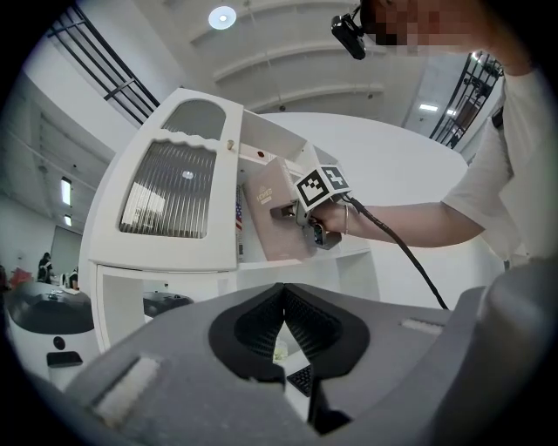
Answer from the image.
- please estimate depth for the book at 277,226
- approximately 14.5 in
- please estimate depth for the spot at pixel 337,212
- approximately 9.9 in
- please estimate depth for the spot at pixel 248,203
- approximately 17.7 in
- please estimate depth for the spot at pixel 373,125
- approximately 50.2 in
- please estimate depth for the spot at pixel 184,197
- approximately 9.6 in
